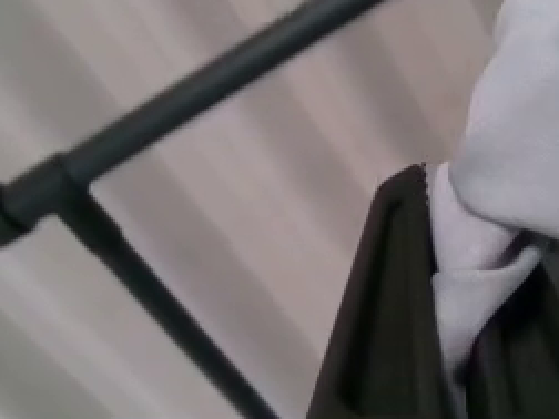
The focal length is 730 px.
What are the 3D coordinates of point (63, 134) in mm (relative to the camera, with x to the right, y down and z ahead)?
(-302, -108, 1073)

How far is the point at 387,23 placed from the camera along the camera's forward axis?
1044 mm

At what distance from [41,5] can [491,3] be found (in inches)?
24.79

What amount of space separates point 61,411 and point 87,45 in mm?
642

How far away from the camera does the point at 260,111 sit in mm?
1090

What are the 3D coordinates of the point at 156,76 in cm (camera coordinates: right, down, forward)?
(-16.9, -18.9, 104.9)

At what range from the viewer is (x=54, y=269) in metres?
1.168

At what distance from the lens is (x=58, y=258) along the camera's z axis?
3.792 feet

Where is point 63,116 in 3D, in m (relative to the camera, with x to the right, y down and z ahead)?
(-0.302, -0.133, 1.072)

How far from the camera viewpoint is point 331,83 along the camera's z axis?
1.079m

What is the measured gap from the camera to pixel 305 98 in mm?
1089

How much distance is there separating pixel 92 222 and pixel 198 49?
2.017 feet

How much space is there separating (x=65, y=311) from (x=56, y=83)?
1.228 feet

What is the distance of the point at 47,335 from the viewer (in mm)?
1227

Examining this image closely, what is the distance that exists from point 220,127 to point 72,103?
21.0 centimetres

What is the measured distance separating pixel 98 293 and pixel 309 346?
1.192 feet

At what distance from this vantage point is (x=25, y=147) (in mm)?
1081

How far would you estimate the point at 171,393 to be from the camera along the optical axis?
50.55 inches
